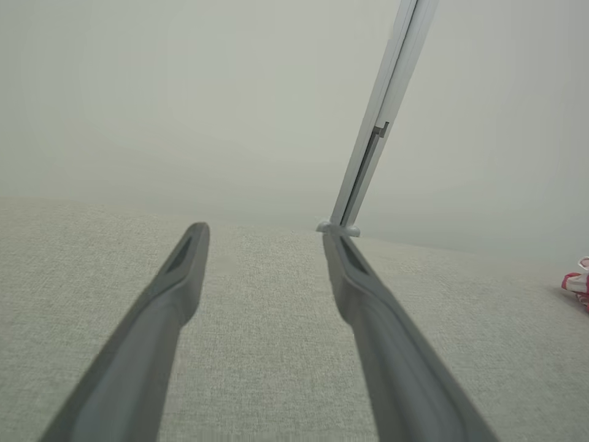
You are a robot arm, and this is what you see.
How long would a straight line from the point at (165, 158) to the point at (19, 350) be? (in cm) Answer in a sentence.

A straight line from the point at (165, 158) to the point at (19, 350) would be 52.6 cm long.

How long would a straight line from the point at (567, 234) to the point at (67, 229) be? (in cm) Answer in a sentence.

A straight line from the point at (567, 234) to the point at (67, 229) would be 118.5 cm long.

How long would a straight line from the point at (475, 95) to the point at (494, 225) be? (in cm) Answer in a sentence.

A straight line from the point at (475, 95) to the point at (494, 225) would be 36.8 cm long.

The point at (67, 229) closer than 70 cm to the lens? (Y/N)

Y.

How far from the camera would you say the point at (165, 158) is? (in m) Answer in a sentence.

The point at (165, 158) is at a depth of 0.654 m.

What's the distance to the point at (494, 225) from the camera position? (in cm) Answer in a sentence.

From the lens, the point at (494, 225) is about 84.3 cm away.

